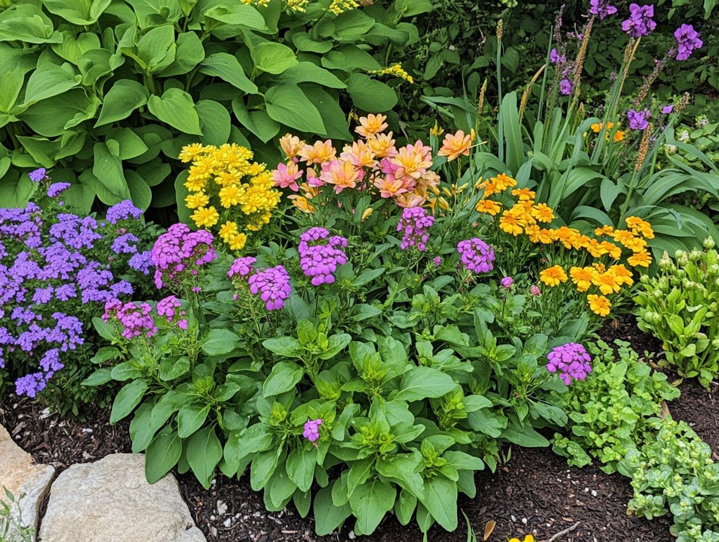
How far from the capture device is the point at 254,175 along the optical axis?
9.17 feet

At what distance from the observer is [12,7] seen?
10.1 ft

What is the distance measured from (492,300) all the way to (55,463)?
1823 millimetres

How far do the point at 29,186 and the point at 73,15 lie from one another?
0.85 m

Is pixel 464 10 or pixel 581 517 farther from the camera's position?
pixel 464 10

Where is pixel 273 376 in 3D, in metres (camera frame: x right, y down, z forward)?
(-0.29, 0.35, 2.09)

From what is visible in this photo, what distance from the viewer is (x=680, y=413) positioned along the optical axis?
257 centimetres

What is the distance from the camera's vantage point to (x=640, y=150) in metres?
2.80

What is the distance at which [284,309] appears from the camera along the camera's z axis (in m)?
2.34

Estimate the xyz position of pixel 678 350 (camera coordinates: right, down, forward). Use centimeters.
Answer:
(136, 34, 267)

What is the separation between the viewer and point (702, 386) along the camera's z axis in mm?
2675

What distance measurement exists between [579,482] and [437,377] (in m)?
0.75

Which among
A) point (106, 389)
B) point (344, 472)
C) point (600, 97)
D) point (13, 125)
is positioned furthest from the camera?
point (600, 97)

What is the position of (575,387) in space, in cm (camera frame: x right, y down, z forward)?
(85, 46, 245)

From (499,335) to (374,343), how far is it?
49 centimetres

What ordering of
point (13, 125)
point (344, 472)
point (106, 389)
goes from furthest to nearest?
1. point (13, 125)
2. point (106, 389)
3. point (344, 472)

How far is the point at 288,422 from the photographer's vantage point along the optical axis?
6.70 ft

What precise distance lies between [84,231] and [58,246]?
5.4 inches

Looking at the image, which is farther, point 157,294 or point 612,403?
point 157,294

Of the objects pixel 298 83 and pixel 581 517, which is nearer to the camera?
pixel 581 517

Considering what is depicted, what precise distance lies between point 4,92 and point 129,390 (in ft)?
5.36

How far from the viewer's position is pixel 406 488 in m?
1.96

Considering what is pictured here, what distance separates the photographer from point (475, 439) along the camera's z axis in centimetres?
220
